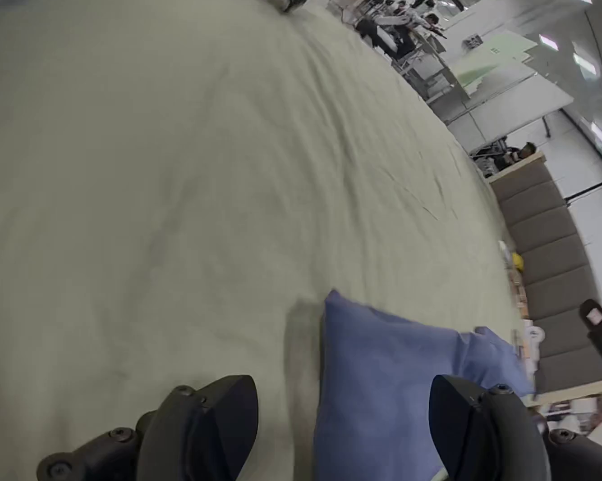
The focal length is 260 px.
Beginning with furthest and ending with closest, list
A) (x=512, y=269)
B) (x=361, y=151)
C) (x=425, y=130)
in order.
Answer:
(x=512, y=269)
(x=425, y=130)
(x=361, y=151)

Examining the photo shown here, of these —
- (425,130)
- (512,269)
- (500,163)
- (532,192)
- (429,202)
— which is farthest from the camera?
(500,163)

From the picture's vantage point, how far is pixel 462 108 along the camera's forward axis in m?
2.821

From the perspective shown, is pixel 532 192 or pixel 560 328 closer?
pixel 560 328

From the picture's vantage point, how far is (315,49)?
0.330 metres

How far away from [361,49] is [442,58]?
3784 mm

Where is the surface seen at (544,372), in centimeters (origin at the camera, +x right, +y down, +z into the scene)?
(92.7, 50.1, 57.5)

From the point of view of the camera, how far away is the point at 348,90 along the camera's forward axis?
323mm

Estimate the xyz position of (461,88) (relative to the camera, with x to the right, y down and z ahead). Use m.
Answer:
(2.187, -2.308, 2.811)

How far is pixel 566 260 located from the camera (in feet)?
2.145

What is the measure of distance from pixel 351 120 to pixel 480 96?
380.2cm

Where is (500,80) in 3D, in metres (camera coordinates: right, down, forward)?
(2.591, -2.350, 2.343)

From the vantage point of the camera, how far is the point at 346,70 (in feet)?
1.204

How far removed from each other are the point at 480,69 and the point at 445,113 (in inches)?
35.36

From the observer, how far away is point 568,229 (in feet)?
2.223

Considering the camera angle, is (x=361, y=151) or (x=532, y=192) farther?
(x=532, y=192)

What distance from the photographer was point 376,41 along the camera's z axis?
107.16 inches

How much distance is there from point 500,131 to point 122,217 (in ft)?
10.520

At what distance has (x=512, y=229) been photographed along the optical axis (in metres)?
0.930

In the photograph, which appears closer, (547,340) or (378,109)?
(378,109)

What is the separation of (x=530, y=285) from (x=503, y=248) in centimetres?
35.2

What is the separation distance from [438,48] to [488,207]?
3.604m

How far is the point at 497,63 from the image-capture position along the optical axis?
223.9 cm
